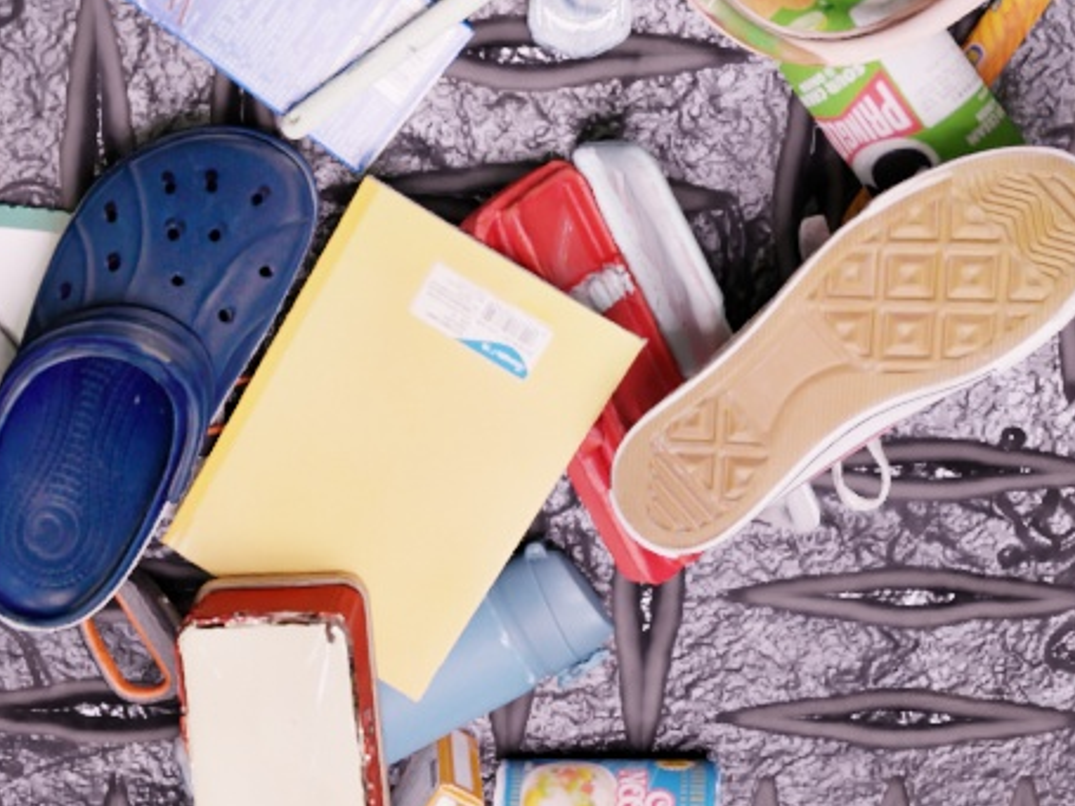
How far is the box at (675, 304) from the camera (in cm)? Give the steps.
Opposite edges: (519, 180), (690, 558)
Physical size ≈ 18.9 cm
Size in the image = sqrt((690 - 519)^2 + (558 - 180)^2) = 415 px
Focal length ≈ 2170 px
Distance from the camera = focal length * physical size / size in the image = 2170 * 18.9 / 415 = 98.8 cm
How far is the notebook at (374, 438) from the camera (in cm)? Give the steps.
Opposite edges: (437, 217), (216, 580)
Physical size ≈ 19.4 cm
Size in the image = sqrt((437 - 216)^2 + (580 - 217)^2) = 425 px
Distance from the camera = focal length * physical size / size in the image = 2170 * 19.4 / 425 = 99.1 cm
